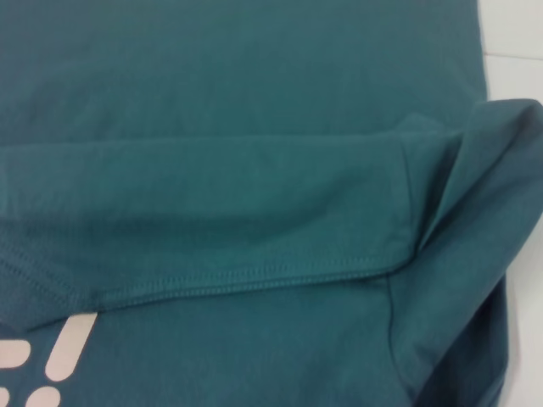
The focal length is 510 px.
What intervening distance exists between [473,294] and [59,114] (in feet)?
0.802

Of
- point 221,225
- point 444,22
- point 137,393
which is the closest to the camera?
point 137,393

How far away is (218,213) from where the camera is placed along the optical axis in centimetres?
24.6

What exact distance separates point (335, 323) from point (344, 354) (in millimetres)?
14

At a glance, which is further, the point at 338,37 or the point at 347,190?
the point at 338,37

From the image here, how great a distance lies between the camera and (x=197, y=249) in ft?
0.806

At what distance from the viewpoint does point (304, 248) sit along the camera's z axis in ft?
0.804

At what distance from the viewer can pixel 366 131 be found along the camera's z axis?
0.961ft

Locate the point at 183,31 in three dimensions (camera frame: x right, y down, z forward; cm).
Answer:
(-6.2, -11.6, 34.5)

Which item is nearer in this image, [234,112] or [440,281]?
[440,281]

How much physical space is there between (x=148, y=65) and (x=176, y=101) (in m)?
0.037

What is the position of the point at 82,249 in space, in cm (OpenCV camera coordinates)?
(-9.1, 2.1, 24.3)

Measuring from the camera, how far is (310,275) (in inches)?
9.35

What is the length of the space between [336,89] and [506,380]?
18.2cm

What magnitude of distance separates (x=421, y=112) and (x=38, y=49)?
24.5 cm

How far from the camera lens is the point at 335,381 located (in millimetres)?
214

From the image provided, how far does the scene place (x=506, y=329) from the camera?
0.224 meters

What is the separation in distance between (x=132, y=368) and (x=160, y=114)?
14.9 centimetres

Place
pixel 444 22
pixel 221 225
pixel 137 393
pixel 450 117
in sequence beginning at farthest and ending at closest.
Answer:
pixel 444 22
pixel 450 117
pixel 221 225
pixel 137 393

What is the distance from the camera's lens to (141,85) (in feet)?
1.037

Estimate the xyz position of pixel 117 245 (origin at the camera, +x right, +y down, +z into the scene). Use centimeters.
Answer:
(-7.5, 1.9, 24.4)

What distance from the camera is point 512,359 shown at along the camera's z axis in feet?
0.730

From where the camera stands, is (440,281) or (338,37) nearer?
(440,281)
